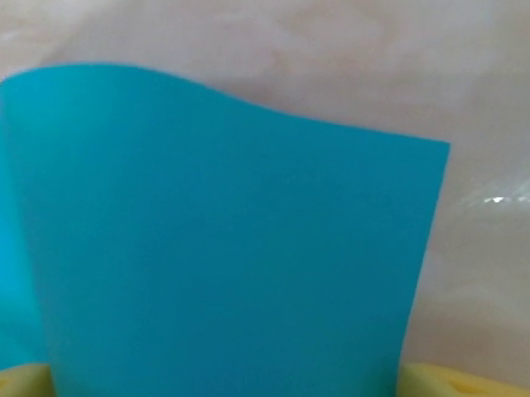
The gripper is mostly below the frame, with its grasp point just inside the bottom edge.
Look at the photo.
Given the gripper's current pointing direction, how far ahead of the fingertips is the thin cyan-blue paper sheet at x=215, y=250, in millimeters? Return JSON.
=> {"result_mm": 8}
